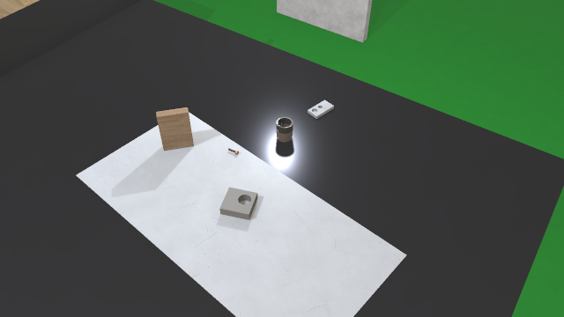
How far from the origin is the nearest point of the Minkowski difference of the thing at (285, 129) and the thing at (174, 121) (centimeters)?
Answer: 20.2 cm
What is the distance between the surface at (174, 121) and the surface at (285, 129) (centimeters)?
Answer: 26.3 cm
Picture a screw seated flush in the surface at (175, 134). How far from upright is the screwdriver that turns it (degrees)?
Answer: 90 degrees
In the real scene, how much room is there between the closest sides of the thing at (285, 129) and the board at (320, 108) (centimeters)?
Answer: 8.8 cm
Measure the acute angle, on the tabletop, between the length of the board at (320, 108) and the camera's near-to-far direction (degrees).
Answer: 47 degrees
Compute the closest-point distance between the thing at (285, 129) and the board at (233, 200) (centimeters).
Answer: 19.1 cm
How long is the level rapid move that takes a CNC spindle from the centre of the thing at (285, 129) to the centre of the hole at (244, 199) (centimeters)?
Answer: 23.9 cm
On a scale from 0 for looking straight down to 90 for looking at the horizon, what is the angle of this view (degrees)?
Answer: 45 degrees
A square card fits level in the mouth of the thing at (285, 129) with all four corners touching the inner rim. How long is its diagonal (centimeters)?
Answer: 3.3 cm
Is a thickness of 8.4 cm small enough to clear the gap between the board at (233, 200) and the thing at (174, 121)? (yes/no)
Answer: Yes
